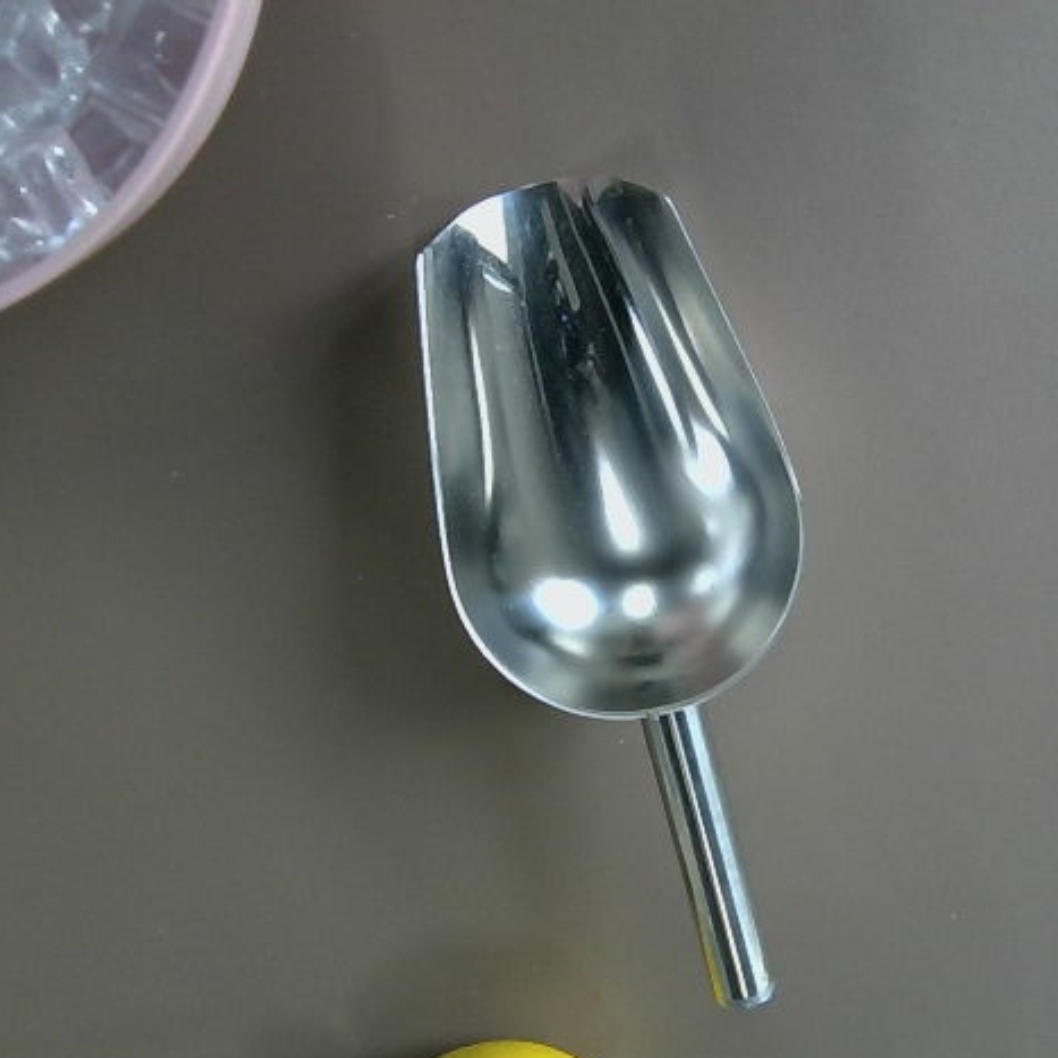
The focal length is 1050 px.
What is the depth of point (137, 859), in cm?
34.4
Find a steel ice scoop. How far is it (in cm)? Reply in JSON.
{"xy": [610, 499], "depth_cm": 29.6}
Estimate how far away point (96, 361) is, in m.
0.299
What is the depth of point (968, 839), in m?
0.362
